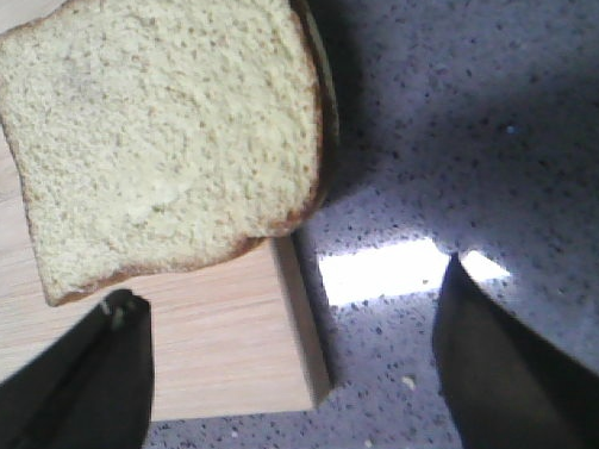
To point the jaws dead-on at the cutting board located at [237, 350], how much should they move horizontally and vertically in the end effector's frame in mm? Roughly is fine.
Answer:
left 19, down 75
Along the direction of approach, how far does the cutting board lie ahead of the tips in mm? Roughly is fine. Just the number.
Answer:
89
